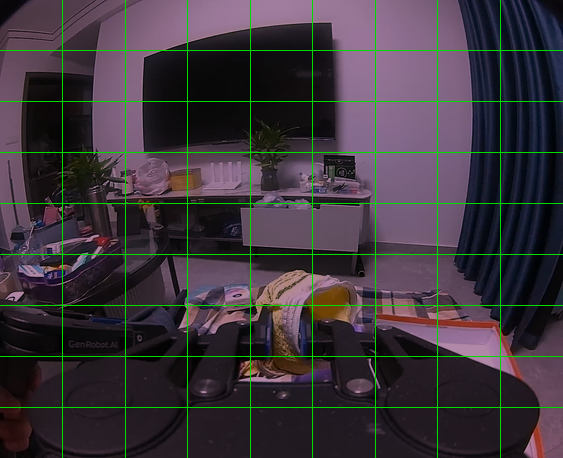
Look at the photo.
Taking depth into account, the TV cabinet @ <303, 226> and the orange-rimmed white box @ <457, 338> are 0.93 m apart.
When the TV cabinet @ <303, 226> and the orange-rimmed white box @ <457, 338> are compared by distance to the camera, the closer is the orange-rimmed white box.
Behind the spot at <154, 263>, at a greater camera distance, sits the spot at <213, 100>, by 0.84 m.
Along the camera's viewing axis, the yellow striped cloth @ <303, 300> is 0.12 m out.
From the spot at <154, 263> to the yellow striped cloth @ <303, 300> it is 0.58 m.
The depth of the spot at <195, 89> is 1.42 m.
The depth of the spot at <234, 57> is 1.31 m.
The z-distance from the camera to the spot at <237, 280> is 1.35 m.
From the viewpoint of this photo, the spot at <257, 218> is 1.25 m away.
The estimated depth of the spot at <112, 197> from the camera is 1.53 m.
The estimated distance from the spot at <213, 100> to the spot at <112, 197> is 0.95 m.
